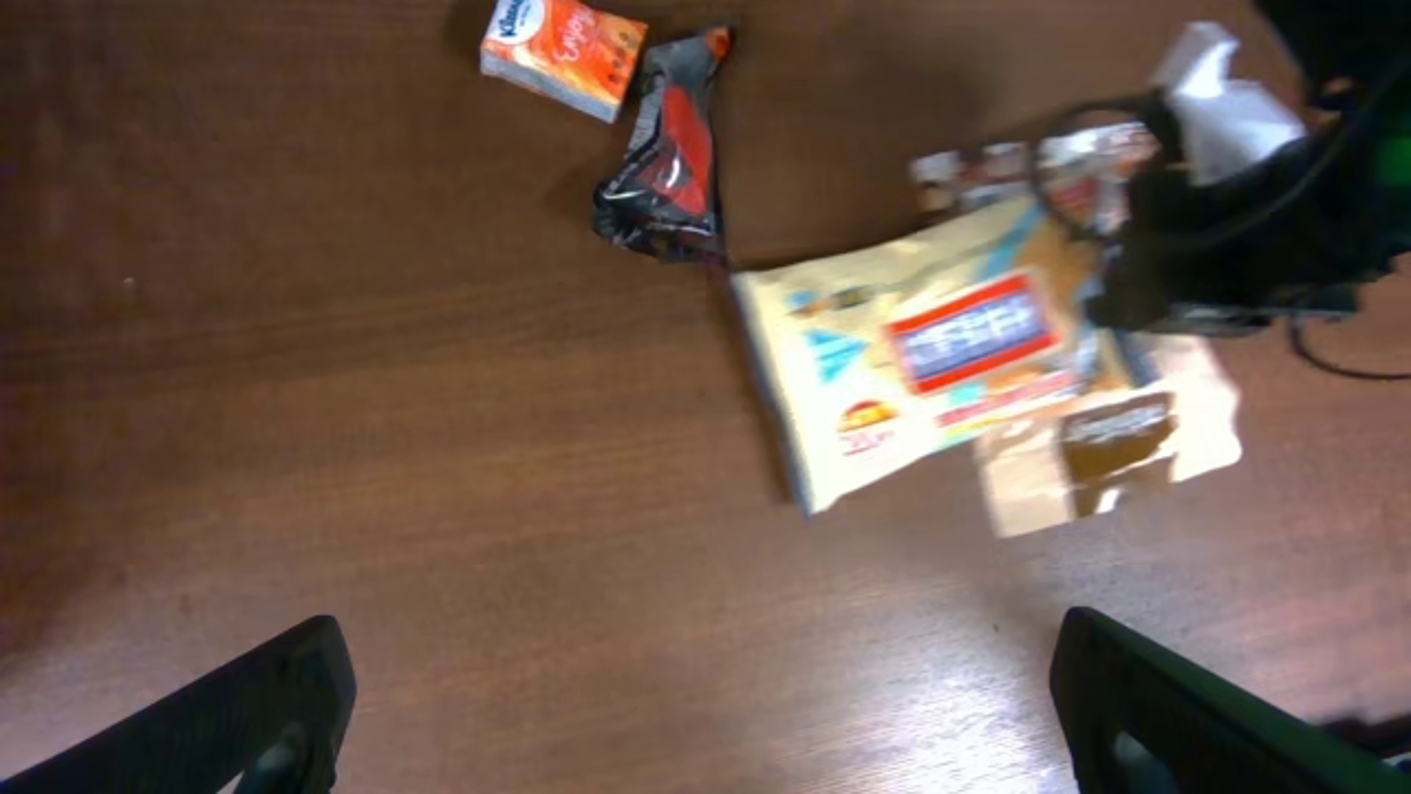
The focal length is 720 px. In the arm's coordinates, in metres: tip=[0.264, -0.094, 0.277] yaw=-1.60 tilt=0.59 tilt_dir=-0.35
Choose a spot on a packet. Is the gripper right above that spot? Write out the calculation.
Packet: at (561, 47)
Where the gripper would land: (592, 514)
Gap right in the image ≈ -0.023 m
Gap up in the image ≈ 0.233 m
Image right, in the arm's axes = (cos(yaw), sin(yaw)) = (cos(-1.60), sin(-1.60)) = (-0.029, -1.000)
Image up, in the arm's axes = (-sin(yaw), cos(yaw)) = (1.000, -0.029)
Move = gap right × image right + gap up × image up = -0.023 × (-0.029, -1.000) + 0.233 × (1.000, -0.029) = (0.234, 0.016) m
New position = tip + move = (0.264, -0.094) + (0.234, 0.016) = (0.498, -0.078) m
Length of the move = √(0.234² + 0.016²) = 0.235 m
Lined up (within 0.02 m)? 0.235 ≥ 0.02, so no
